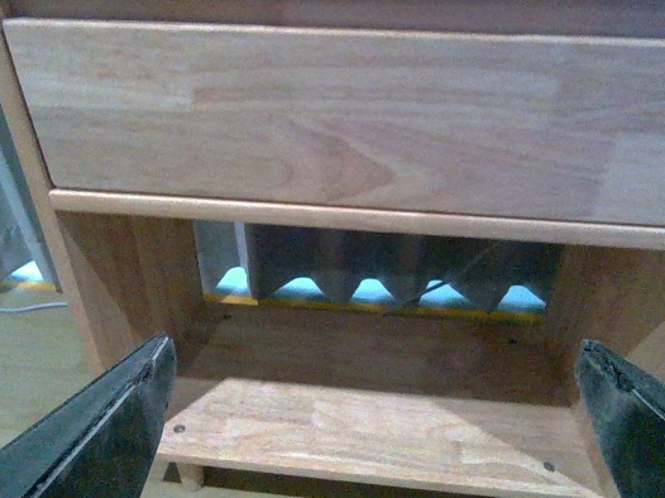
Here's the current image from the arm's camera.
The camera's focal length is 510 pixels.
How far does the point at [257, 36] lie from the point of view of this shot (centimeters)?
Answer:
33.5 centimetres
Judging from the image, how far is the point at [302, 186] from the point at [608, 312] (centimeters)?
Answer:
40.2 centimetres
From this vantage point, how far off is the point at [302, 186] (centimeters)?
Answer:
39.8 centimetres
